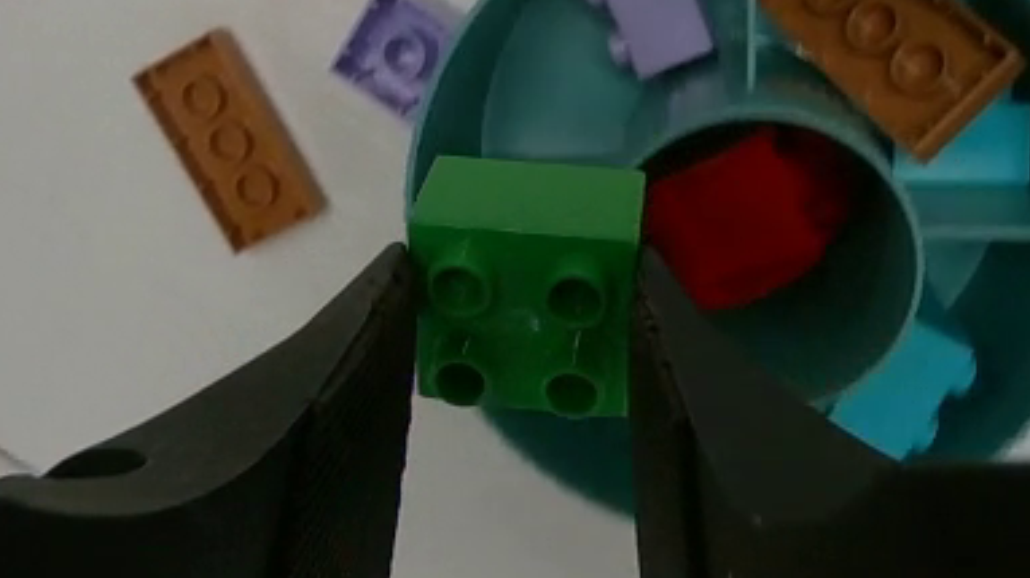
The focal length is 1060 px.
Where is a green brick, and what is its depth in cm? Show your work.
Position in the image: (523, 245)
Endpoints: (509, 408), (530, 161)
Apparent size = sqrt((530 - 509)^2 + (408 - 161)^2) = 248 px
True size ≈ 3.6 cm
Depth = focal length * true size / apparent size = 1060 * 3.6 / 248 = 15.4 cm
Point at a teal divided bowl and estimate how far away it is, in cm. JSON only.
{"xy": [1017, 259], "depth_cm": 25.5}
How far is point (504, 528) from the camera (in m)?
0.35
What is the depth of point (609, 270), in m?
0.14
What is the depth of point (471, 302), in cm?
14.4
